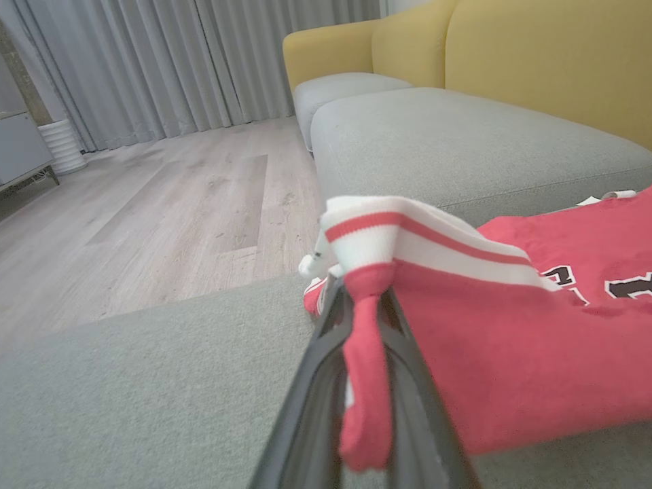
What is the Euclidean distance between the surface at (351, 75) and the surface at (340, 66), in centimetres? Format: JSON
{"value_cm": 38}
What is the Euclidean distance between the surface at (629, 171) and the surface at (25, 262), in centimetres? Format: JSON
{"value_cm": 190}
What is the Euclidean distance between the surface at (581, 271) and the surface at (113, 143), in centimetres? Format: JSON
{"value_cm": 387}
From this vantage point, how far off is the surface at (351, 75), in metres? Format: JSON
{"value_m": 2.11}
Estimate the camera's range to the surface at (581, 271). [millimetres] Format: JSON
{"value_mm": 215}
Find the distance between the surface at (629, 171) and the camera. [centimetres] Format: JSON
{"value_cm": 47}
